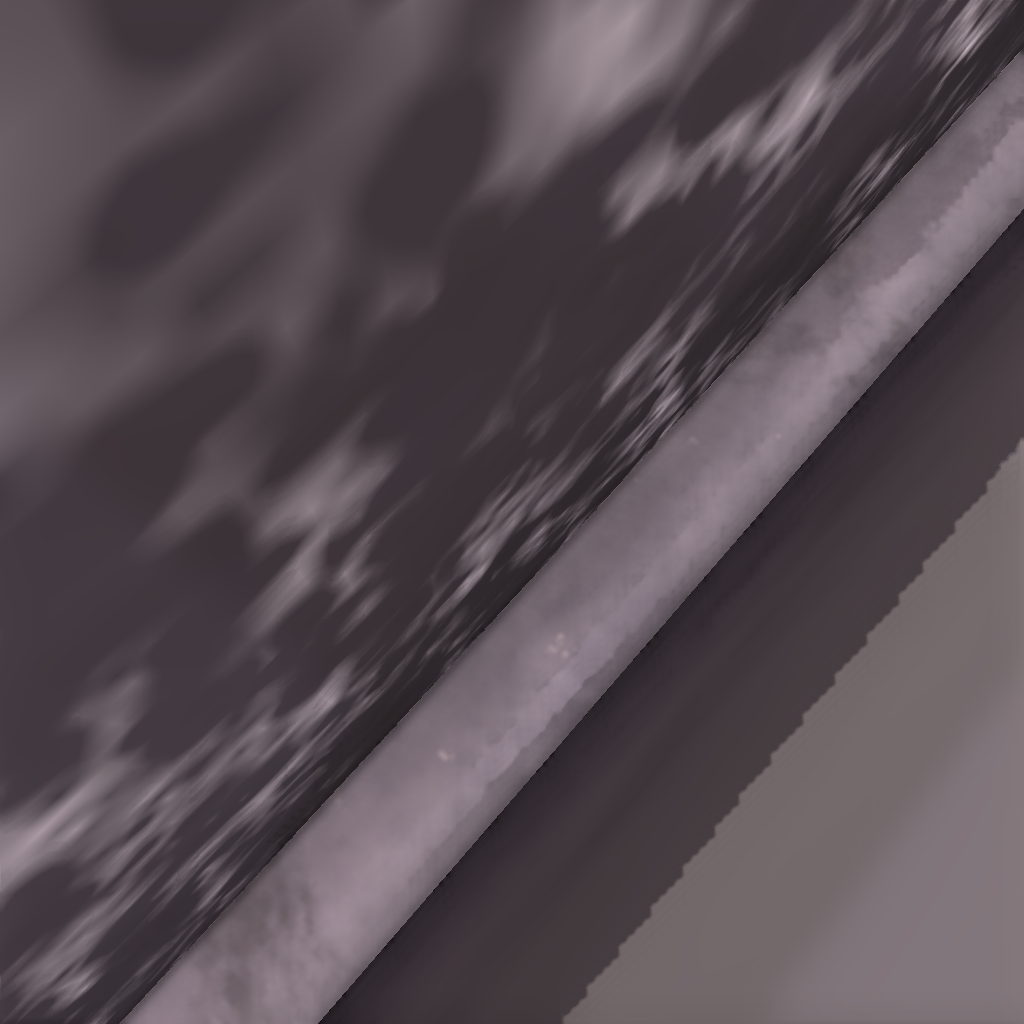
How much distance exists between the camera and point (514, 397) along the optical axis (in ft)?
1.060

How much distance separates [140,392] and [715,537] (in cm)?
66.5

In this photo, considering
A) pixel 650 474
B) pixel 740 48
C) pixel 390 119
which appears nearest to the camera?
pixel 390 119

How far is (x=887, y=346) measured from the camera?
2.718 feet

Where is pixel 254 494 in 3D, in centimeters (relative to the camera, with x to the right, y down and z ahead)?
(-5.5, -0.4, 20.6)

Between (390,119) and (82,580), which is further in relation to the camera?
(82,580)

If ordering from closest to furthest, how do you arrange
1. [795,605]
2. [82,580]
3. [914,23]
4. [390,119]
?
[390,119] → [82,580] → [795,605] → [914,23]

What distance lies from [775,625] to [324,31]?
0.138m

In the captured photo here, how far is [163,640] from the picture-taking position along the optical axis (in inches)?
8.80

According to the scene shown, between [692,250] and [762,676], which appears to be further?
[692,250]

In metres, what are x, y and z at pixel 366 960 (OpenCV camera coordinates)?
(-0.101, 0.313, 0.672)

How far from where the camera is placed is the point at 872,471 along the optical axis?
0.266 metres

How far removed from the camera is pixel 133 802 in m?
0.299

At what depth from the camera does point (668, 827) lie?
0.136 meters

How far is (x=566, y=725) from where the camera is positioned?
0.724 meters

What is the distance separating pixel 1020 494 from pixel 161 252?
10.9 centimetres

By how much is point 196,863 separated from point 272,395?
35.5 cm

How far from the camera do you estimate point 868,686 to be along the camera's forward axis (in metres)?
0.102

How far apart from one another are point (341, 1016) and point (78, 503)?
1.360ft

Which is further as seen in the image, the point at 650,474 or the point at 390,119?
the point at 650,474

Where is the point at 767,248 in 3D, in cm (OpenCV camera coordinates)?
(14.2, -14.6, 53.4)

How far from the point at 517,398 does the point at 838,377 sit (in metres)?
0.568

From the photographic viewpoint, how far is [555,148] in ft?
0.672
